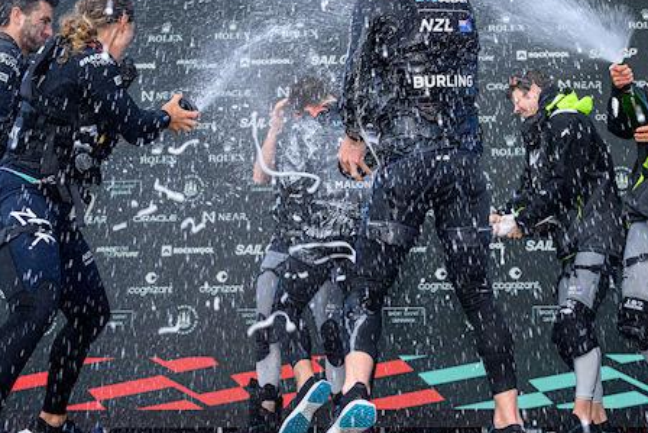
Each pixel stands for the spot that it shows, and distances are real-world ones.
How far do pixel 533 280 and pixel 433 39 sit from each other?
15.8ft

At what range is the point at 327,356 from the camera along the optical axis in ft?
19.9

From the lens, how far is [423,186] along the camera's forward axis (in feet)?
10.7

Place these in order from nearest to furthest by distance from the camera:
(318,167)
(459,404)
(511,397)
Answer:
(511,397), (318,167), (459,404)

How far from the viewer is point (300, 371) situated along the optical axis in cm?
599

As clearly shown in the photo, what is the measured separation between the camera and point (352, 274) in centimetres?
328

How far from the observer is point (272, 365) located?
6190 mm

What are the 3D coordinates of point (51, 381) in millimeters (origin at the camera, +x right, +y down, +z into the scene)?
(-1217, 734, 3943)

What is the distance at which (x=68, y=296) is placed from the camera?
3789mm

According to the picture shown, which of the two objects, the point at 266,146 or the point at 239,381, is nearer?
the point at 266,146

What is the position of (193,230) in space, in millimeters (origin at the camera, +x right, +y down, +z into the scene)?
(-1258, 132, 8278)

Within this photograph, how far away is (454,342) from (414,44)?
4855 mm

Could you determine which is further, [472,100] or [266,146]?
[266,146]

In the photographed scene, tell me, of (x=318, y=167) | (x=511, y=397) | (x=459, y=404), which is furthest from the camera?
(x=459, y=404)

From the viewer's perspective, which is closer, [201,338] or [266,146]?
[266,146]

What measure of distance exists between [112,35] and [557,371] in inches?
208

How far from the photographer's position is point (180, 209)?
8.36 m

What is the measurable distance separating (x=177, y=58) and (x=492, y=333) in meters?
6.23

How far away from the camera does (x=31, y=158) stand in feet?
11.8

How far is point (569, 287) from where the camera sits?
5.19 metres

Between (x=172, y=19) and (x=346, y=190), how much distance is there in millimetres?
3853

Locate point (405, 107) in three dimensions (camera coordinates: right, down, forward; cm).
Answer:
(33, -43, 331)

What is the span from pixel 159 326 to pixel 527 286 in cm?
346
